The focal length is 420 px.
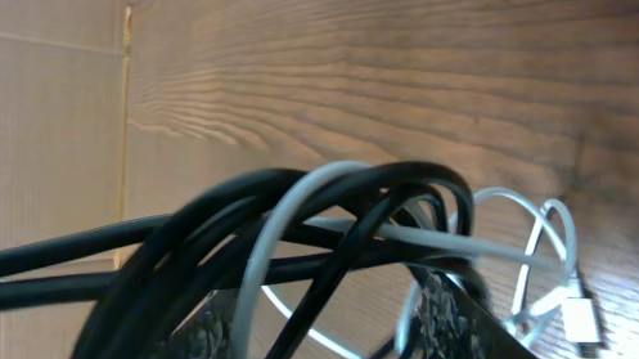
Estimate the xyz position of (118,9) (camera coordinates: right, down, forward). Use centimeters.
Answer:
(-36.0, -30.5, 74.0)

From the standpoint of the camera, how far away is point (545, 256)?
184 mm

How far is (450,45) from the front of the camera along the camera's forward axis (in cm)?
22.2

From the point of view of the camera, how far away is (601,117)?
6.55 inches

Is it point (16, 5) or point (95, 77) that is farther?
point (95, 77)

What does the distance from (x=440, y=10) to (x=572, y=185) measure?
0.116 meters

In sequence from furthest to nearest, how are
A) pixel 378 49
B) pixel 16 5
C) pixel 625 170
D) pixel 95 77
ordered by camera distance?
pixel 95 77
pixel 16 5
pixel 378 49
pixel 625 170

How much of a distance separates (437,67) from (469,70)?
21 mm

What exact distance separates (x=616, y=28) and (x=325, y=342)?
0.259 meters

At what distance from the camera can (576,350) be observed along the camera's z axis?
175 millimetres

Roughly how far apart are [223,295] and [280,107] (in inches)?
11.07

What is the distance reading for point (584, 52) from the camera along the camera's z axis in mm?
170

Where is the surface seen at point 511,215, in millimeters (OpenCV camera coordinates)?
(91, 17, 197)

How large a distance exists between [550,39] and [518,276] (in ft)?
0.356

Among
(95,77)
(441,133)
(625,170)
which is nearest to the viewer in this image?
(625,170)

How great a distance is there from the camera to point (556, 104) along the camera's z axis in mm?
180

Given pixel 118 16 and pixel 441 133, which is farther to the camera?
pixel 118 16

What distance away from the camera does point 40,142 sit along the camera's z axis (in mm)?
702

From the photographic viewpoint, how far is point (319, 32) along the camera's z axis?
1.026 feet

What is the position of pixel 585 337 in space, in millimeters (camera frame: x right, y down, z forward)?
(111, 66, 173)

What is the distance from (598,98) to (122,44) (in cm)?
78.3

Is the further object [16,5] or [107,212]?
[107,212]

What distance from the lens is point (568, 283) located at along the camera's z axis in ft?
0.582
